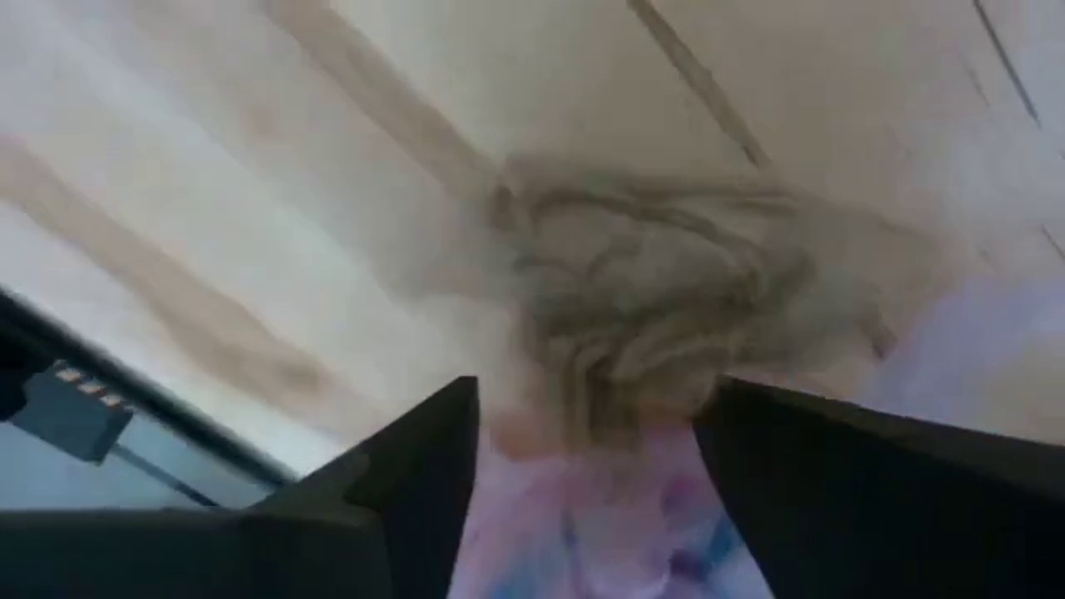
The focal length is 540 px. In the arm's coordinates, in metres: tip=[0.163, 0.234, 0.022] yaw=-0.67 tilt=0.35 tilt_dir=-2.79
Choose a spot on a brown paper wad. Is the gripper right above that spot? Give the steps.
Brown paper wad: pixel (649, 316)
Going straight down, the gripper lands at: (599, 317)
Error right in the image ≈ 0.012 m
Error up in the image ≈ 0.002 m
Image right, in the arm's axes = (cos(yaw), sin(yaw)) = (cos(-0.67), sin(-0.67)) = (0.784, -0.621)
Image up, in the arm's axes = (-sin(yaw), cos(yaw)) = (0.621, 0.784)
Move = error right * image right + error up * image up = 0.012 * (0.784, -0.621) + 0.002 * (0.621, 0.784) = (0.011, -0.006) m
Target = tip + move = (0.163, 0.234) + (0.011, -0.006) = (0.174, 0.228) m
Distance to move = sqrt(0.011^2 + (-0.006)^2) = 0.013 m
Lined up (within 0.02 m)? 0.013 < 0.02, so yes
